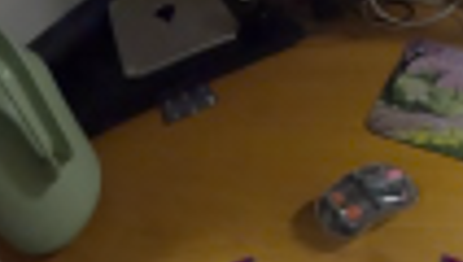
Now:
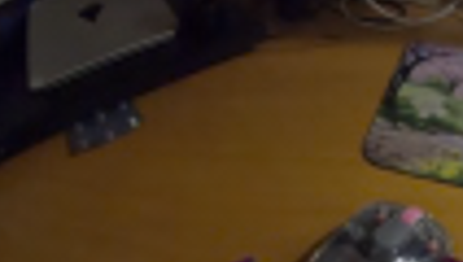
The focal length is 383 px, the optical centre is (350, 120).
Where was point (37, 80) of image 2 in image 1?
[130, 70]
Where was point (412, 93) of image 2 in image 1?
[406, 83]
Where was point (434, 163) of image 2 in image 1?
[411, 133]
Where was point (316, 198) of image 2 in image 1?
[332, 152]
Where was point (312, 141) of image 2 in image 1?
[332, 116]
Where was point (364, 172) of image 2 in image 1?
[364, 137]
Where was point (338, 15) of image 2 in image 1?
[358, 16]
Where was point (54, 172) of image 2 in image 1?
[152, 135]
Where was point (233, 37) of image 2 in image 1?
[279, 37]
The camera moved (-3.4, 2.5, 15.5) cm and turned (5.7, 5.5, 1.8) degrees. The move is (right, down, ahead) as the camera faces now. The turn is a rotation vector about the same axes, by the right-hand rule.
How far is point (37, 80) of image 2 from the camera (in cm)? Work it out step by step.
Same point in image 1: (130, 70)
Lens distortion: too large to triangulate
Estimated depth ≈ 28.2 cm
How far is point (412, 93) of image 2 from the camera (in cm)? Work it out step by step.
Same point in image 1: (406, 83)
Lens distortion: small
With the camera's turn undone = (406, 83) rotated by (-5.7, -5.5, -1.8) degrees = (368, 120)
Parallax in x = 368 - 412 = -44 px
Pixels from centre = 368 - 350 = 18 px
Depth = (focal length * move right - pixels from centre * move ahead) / parallax = (383 * (-3.4) - 18 * 15.5) / (-44) = (-1302.2 - 279) / (-44) = -1581.2 / (-44) = 35.9 cm
